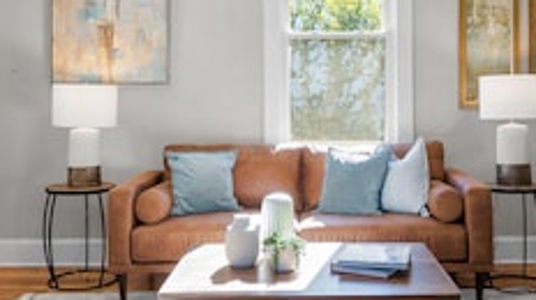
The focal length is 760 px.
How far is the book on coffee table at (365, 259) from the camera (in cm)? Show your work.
Opposite edges: (331, 261), (411, 261)
Real span ≈ 31.8 cm
Apparent span = 411 - 331 = 80 px
Distance from the camera = focal length × real span / apparent span = 760 × 31.8 / 80 = 302.1 cm
